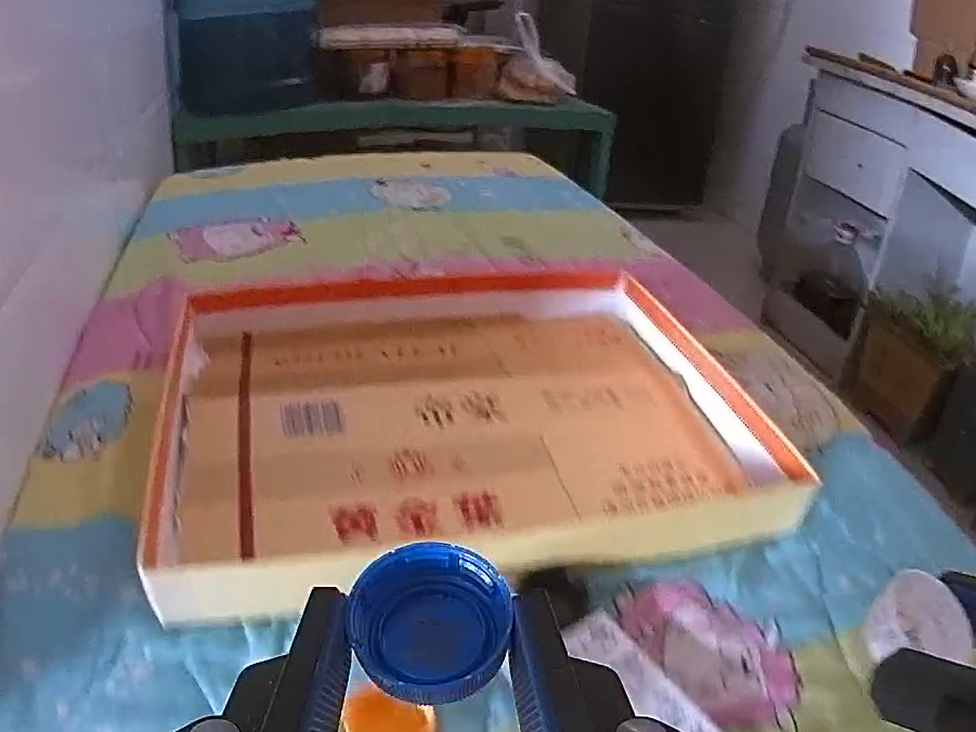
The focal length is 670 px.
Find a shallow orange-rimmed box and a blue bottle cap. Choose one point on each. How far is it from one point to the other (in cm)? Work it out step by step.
Shallow orange-rimmed box: pixel (250, 584), depth ≈ 23.7 cm
Blue bottle cap: pixel (431, 609), depth ≈ 12.5 cm
Gap in the image plane ≈ 7.1 cm
Depth gap = 23.7 − 12.5 = 11.2 cm
Straight-line distance = √(gap in the image plane² + depth gap²) = √(7.1² + 11.2²) = 13.3 cm
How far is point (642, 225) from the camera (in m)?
2.22
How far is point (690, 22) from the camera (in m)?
1.87
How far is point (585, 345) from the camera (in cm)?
42.6
